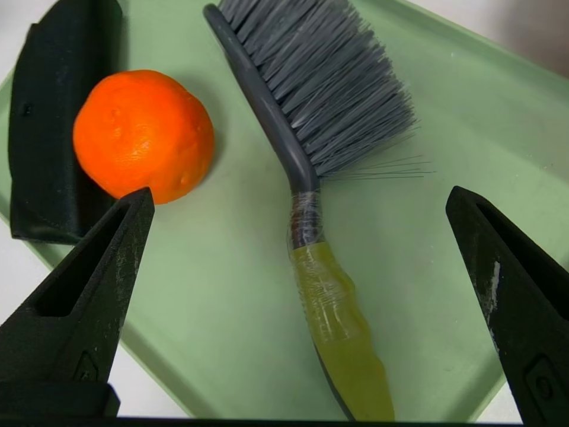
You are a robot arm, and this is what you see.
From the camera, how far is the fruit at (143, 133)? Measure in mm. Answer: approximately 184 millimetres
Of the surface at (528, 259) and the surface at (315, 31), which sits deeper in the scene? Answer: the surface at (315, 31)
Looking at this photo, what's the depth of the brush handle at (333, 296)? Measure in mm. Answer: approximately 192 millimetres
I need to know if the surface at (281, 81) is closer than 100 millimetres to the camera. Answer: no
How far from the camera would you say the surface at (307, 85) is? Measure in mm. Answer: approximately 202 millimetres
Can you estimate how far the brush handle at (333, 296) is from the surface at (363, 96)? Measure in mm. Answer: approximately 103 millimetres
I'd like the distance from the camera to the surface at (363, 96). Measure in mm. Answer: approximately 199 millimetres
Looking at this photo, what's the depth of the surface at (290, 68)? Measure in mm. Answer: approximately 204 millimetres
